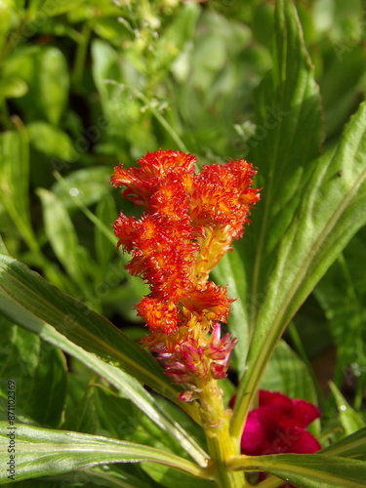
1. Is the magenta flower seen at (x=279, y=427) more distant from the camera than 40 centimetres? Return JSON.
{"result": false}
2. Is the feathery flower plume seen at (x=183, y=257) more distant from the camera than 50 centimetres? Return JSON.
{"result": false}
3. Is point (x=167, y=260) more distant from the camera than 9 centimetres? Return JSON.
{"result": true}
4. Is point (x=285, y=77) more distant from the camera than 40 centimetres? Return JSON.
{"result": false}
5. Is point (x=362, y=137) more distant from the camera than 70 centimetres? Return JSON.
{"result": false}
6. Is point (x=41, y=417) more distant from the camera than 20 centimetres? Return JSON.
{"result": true}
